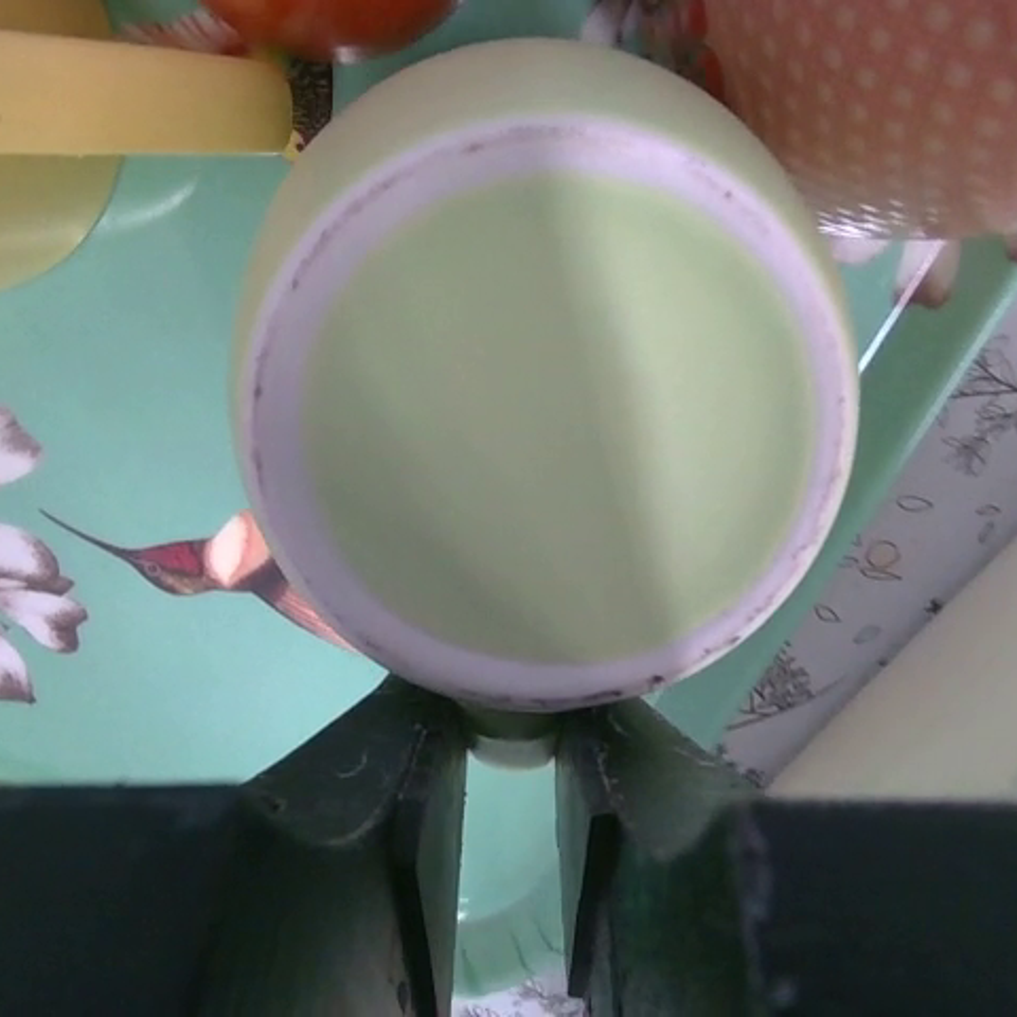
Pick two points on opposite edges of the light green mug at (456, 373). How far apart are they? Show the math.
Real size ~ 5.5 cm
Edge pixels: (234, 373), (854, 373)
Size in the image = 854 - 234 = 620 px
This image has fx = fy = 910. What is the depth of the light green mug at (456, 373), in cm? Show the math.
Depth = focal length * real size / size in the image = 910 * 5.5 / 620 = 8.1 cm
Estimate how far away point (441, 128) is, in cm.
7.5
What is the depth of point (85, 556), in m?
0.21
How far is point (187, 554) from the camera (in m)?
0.21
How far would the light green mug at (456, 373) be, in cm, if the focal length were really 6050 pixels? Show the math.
Depth = focal length * real size / size in the image = 6050 * 5.5 / 620 = 53.7 cm
